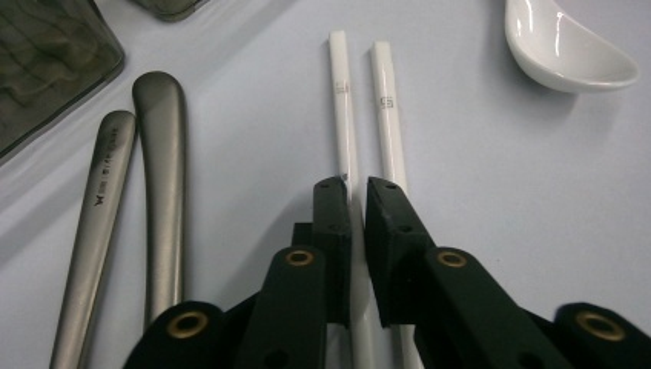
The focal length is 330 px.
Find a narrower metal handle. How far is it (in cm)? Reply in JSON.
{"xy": [109, 165], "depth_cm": 11.4}
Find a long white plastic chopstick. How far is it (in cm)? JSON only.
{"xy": [360, 280], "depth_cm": 9.0}
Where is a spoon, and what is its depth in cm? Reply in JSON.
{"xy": [564, 56], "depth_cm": 14.7}
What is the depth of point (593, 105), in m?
0.140
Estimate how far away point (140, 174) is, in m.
0.117
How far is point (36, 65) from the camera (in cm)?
10.6
